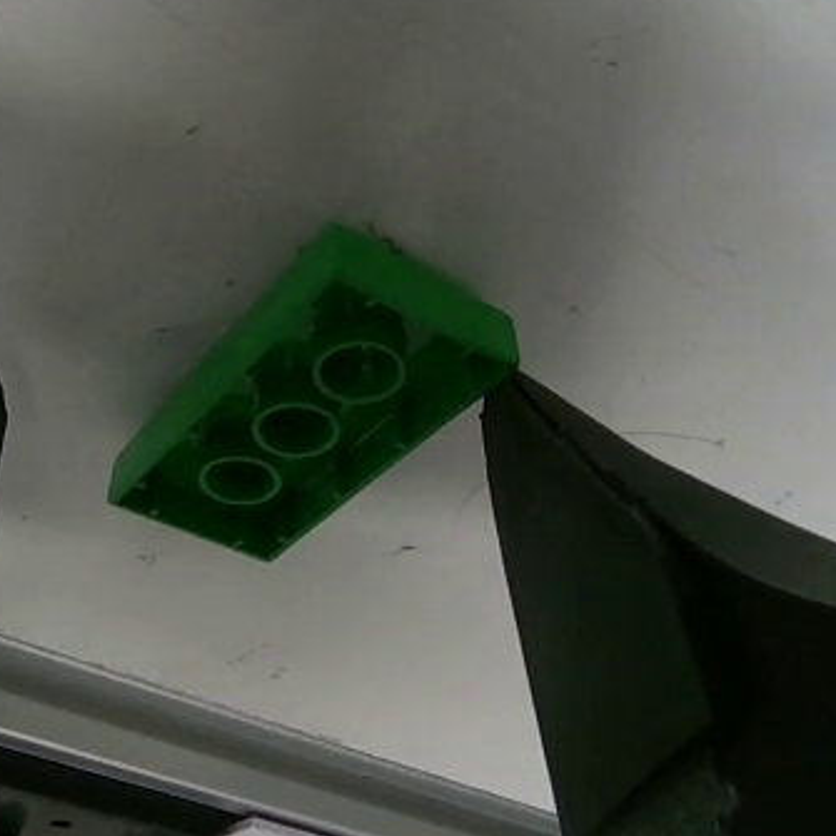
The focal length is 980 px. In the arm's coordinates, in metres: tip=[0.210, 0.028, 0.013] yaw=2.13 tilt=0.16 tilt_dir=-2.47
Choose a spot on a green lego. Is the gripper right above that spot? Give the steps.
Green lego: at (368, 348)
Spot straight below the gripper: (241, 385)
Gap right in the image ~ 0.019 m
Gap up in the image ~ 0.013 m
Image right, in the arm's axes = (cos(yaw), sin(yaw)) = (cos(2.13), sin(2.13)) = (-0.531, 0.848)
Image up, in the arm's axes = (-sin(yaw), cos(yaw)) = (-0.848, -0.531)
Move = gap right * image right + gap up * image up = 0.019 * (-0.531, 0.848) + 0.013 * (-0.848, -0.531) = (-0.021, 0.009) m
New position = tip + move = (0.210, 0.028) + (-0.021, 0.009) = (0.189, 0.037) m
Distance to move = sqrt((-0.021)**2 + 0.009**2) = 0.023 m
Lined up (within 0.02 m)? 0.023 >= 0.02, so no
